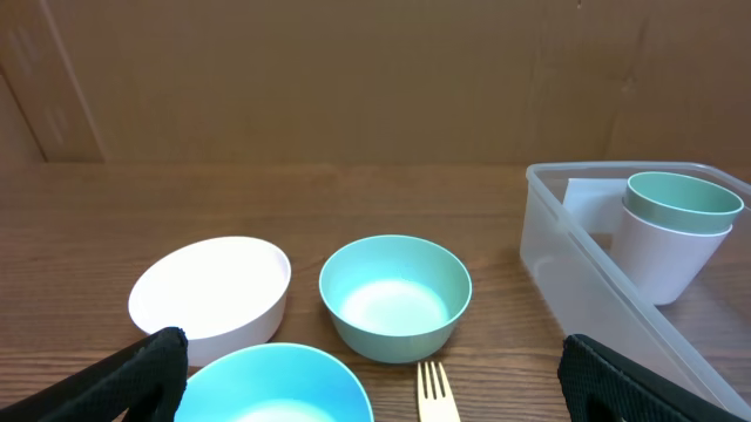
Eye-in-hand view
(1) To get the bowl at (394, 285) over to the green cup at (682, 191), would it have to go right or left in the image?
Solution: Right.
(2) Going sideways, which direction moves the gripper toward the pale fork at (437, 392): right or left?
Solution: Right.
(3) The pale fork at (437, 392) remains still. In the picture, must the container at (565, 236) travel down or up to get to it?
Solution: Down.
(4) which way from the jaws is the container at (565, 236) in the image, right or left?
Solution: Right.
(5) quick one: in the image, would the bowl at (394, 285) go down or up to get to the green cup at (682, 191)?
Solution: Up.
